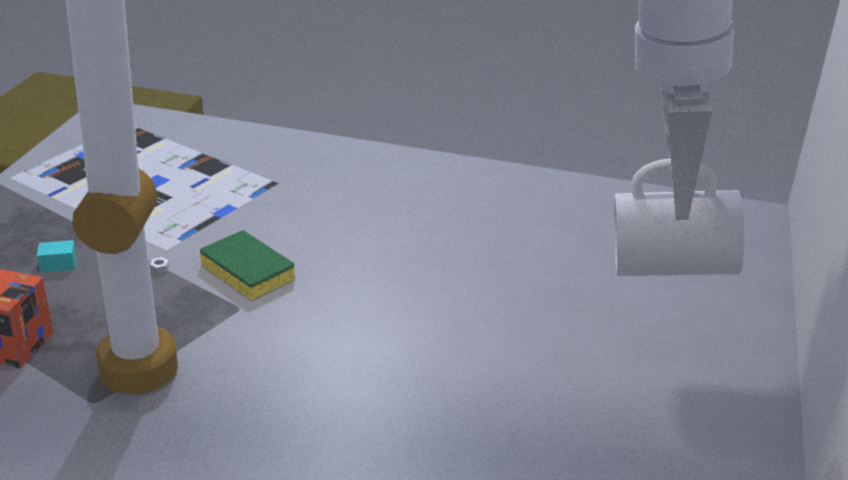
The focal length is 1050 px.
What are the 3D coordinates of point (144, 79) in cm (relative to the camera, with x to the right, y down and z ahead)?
(-104.9, -60.2, 395.5)

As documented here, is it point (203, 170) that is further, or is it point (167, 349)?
point (203, 170)

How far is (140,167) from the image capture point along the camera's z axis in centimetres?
146.5

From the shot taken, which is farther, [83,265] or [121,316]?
[83,265]

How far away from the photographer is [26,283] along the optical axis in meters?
1.097

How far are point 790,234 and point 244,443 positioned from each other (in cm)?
77.2

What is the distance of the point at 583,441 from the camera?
3.394 feet

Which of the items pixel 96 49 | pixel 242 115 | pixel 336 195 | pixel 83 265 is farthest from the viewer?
pixel 242 115

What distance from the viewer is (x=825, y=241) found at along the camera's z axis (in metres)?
1.113

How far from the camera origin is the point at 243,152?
1.513 metres

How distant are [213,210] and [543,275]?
17.27 inches

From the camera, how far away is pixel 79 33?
87.6cm

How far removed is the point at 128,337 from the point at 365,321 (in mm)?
267

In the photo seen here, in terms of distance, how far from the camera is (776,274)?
1296mm

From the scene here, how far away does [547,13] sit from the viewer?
184.90 inches

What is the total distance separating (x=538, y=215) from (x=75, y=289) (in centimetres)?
58.9

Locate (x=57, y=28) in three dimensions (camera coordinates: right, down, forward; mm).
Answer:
(-1512, -872, 4347)
